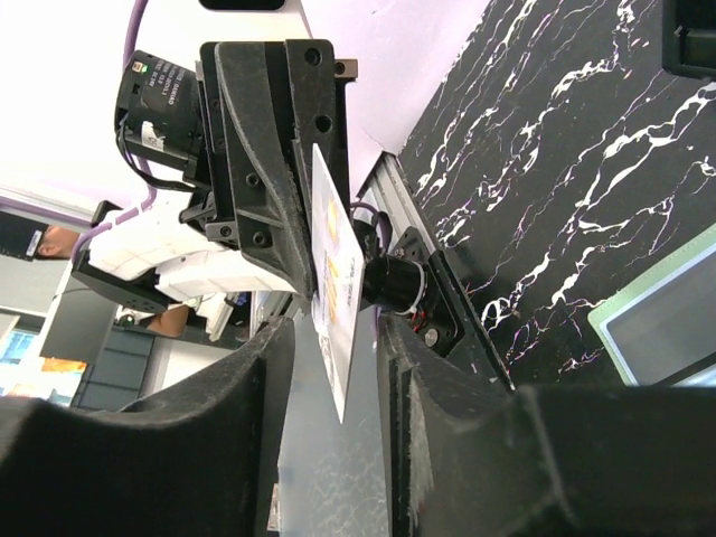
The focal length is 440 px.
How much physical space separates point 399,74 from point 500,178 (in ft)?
0.963

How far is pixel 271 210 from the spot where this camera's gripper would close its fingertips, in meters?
0.080

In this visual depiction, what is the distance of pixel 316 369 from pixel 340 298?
646 millimetres

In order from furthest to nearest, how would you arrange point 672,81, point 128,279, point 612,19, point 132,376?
1. point 132,376
2. point 128,279
3. point 612,19
4. point 672,81

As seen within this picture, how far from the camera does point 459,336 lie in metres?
0.437

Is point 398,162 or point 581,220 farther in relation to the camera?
point 398,162

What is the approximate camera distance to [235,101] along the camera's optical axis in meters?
0.190

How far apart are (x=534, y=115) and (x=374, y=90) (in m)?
0.301

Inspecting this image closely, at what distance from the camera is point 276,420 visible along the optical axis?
12.2 cm

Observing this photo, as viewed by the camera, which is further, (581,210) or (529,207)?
(529,207)

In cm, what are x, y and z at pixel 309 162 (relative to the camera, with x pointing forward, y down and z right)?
(18.7, -4.7, -2.1)

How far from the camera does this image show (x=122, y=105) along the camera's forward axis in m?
0.255

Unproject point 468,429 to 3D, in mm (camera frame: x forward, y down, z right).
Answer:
(44, 16, 11)

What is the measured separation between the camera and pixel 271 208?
0.208 meters

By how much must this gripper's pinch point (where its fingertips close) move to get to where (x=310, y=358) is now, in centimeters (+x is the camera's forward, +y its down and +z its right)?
(63.4, 13.6, -7.8)

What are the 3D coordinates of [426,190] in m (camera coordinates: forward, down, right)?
(0.585, -0.109, 0.090)

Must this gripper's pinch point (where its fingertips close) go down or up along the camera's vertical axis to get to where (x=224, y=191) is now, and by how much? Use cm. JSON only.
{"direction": "up", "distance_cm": 5.9}

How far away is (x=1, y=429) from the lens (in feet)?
0.104

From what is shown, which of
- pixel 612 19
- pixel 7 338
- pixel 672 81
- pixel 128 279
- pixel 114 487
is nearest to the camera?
pixel 114 487

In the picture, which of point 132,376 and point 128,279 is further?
point 132,376

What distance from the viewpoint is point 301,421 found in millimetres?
740

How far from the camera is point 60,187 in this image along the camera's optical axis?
32.06 inches

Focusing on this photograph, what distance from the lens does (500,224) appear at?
0.434m

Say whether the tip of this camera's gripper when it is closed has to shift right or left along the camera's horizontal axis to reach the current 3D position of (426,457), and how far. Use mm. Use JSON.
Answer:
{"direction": "right", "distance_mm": 18}

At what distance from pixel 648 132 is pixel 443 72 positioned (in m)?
0.386

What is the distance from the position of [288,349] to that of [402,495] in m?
0.066

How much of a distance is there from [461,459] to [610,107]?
392 mm
